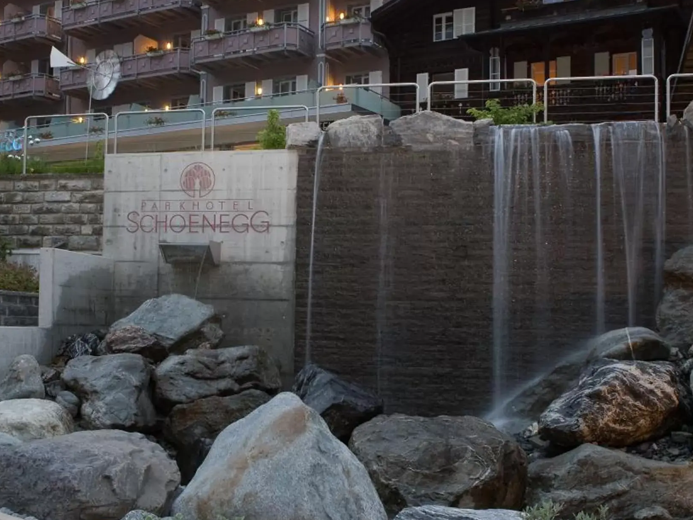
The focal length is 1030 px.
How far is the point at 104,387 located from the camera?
13.4 meters

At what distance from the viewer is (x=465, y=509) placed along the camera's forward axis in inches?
328

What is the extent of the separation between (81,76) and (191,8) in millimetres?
6591

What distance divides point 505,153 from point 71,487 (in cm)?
958

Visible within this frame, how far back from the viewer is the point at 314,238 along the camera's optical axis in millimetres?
16785

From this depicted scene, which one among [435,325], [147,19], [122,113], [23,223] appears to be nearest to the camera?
[435,325]

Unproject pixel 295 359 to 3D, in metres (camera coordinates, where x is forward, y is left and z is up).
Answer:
(16.65, 0.82, -1.59)

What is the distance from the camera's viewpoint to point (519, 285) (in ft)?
52.2

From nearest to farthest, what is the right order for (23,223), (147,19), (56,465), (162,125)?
1. (56,465)
2. (23,223)
3. (162,125)
4. (147,19)

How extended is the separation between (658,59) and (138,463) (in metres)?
25.6

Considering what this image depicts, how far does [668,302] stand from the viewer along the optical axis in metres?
14.5

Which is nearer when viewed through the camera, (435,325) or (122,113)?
(435,325)

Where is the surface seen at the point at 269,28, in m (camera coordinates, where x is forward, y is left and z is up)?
(38.84, 2.97, 8.88)

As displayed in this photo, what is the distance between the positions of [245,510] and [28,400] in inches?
203

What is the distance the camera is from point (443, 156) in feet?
53.8

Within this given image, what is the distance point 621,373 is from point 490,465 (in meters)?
2.62

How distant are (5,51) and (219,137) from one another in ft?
83.6

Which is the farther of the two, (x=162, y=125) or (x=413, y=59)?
(x=413, y=59)

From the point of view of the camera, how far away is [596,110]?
21.9 m

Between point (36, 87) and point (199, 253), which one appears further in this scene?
point (36, 87)

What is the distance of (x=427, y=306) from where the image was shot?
1619 cm

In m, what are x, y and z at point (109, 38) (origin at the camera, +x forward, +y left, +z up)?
(46.11, 10.87, 10.12)

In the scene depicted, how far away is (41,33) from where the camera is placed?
46.7 metres
